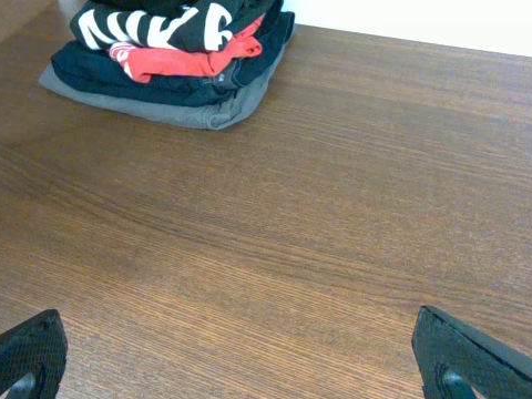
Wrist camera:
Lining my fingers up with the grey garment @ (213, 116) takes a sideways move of 3.4 cm to the left.
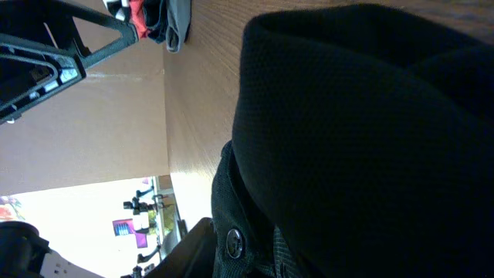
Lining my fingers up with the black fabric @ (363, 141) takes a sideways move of 2.8 cm to the right.
